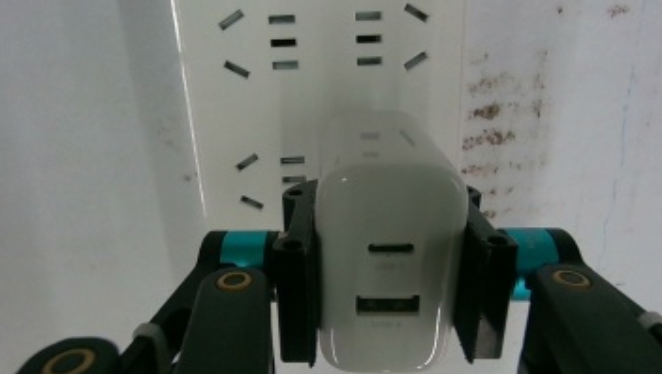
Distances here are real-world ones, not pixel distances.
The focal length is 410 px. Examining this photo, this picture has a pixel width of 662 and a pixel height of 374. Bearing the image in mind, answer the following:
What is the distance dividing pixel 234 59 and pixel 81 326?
0.136 meters

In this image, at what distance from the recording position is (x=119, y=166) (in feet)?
0.508

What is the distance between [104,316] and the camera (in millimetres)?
174

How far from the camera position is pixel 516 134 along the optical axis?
16.4cm

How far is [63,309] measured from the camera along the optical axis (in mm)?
171

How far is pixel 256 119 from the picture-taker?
0.412 feet

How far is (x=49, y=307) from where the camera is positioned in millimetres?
170

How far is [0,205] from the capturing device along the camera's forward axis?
0.511 feet

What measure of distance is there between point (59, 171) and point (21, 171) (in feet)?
0.044

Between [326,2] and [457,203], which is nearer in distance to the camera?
[457,203]

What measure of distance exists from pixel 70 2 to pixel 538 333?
0.165 meters

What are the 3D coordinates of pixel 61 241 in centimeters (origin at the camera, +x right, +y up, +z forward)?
(-10.7, -2.2, 16.2)

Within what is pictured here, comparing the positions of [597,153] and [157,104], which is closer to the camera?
[157,104]

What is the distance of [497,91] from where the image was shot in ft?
0.519

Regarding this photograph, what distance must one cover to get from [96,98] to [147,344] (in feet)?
0.377

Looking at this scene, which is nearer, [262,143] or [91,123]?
[262,143]

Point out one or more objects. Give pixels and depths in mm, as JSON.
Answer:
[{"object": "white USB charger", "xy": [390, 247], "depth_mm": 81}]

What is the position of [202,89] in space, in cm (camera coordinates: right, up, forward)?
(-3.8, 2.9, 12.2)
